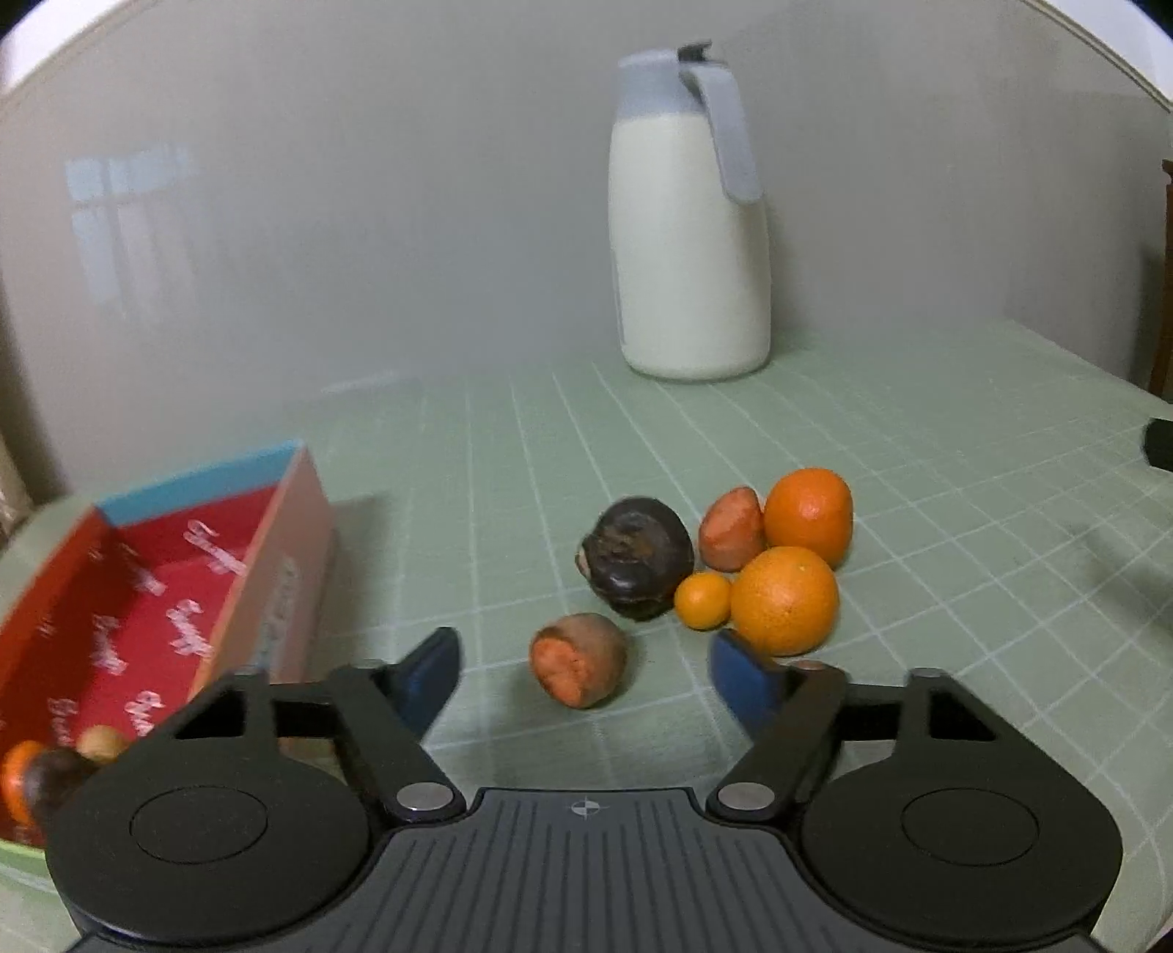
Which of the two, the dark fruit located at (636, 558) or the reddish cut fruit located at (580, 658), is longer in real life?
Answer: The dark fruit.
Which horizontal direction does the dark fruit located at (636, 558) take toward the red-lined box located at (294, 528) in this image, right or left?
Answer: Left.
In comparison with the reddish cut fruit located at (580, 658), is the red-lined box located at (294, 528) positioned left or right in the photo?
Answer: Left.
